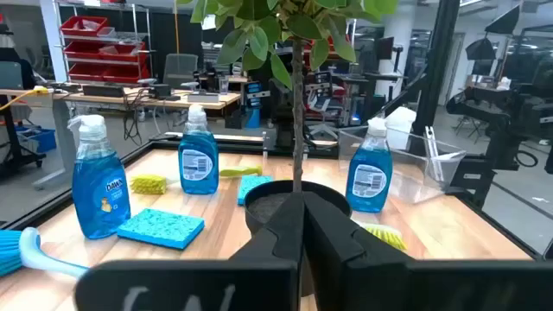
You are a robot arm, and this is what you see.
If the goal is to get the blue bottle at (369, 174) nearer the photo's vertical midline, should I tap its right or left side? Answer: right
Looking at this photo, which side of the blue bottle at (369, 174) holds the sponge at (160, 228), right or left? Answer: left
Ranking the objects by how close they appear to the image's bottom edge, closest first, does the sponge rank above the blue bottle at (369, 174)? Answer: yes
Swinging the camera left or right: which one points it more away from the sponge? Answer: right
